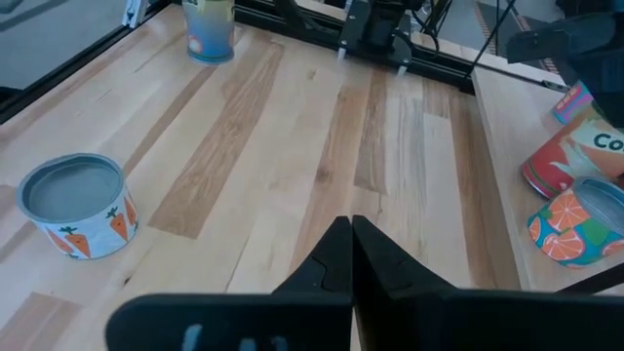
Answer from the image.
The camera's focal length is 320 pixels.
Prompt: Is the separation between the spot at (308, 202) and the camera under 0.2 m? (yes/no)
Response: No

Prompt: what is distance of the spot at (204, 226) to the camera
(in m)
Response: 0.301 m

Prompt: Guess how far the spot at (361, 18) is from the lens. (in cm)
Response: 56.8 cm

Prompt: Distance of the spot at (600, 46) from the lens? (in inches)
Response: 8.3 in

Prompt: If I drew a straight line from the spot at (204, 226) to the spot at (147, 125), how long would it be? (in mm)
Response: 154 mm

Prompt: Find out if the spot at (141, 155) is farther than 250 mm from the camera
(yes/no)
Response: Yes

